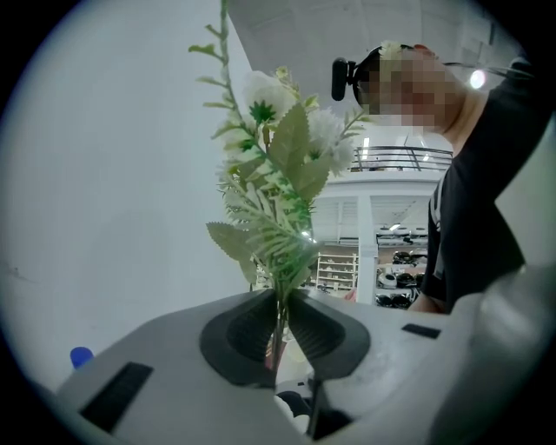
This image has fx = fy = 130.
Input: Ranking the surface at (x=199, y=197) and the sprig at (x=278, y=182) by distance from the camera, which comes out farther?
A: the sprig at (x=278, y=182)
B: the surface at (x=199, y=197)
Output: B
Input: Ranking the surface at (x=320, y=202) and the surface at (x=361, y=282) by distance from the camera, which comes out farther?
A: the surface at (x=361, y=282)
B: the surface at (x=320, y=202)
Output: B
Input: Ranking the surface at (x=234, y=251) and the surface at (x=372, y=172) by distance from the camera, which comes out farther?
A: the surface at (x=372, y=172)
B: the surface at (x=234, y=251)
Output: A
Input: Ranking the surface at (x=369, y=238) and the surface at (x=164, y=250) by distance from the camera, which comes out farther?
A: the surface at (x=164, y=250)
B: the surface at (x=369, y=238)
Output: B
